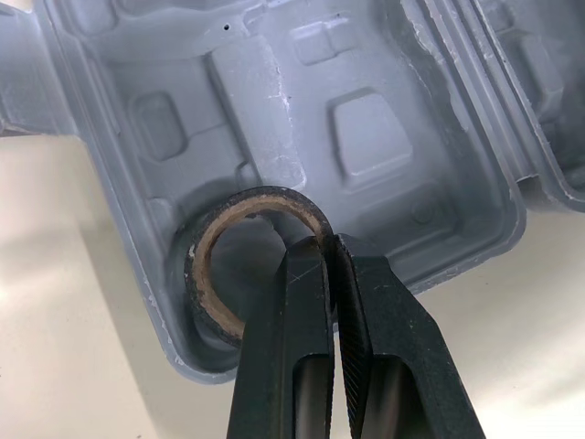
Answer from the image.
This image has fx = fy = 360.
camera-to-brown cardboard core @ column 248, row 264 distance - 112 mm
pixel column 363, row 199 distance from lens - 126 mm
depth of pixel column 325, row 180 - 124 mm
